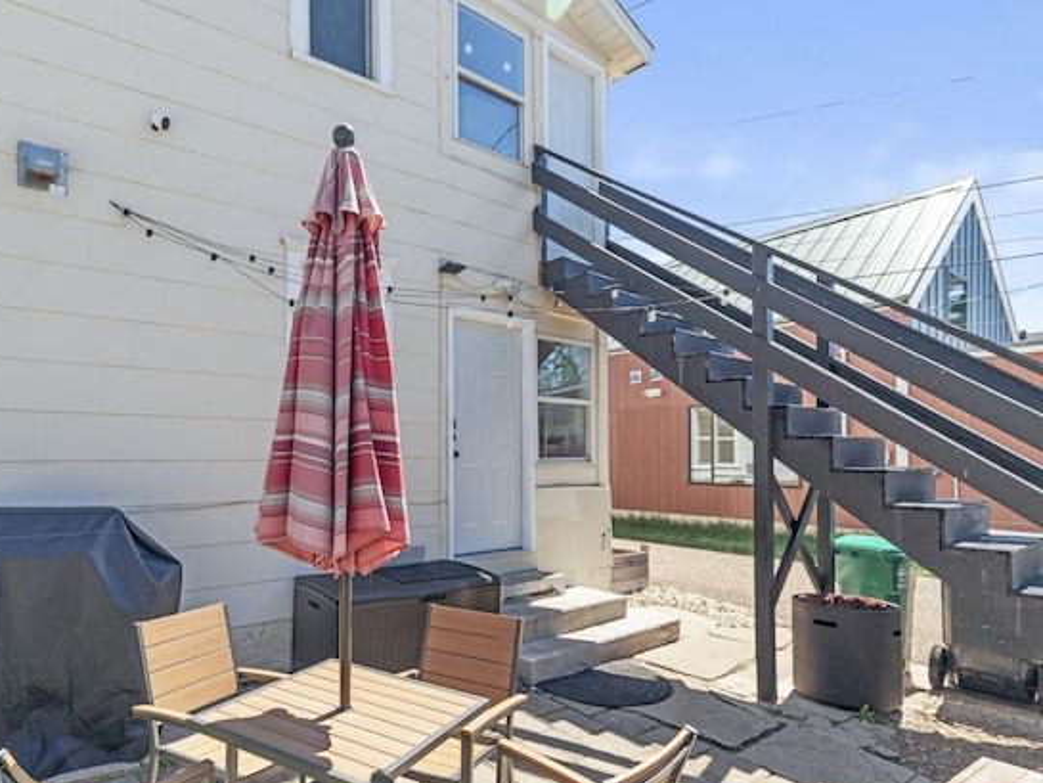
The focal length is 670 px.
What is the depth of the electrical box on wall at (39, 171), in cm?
352.5
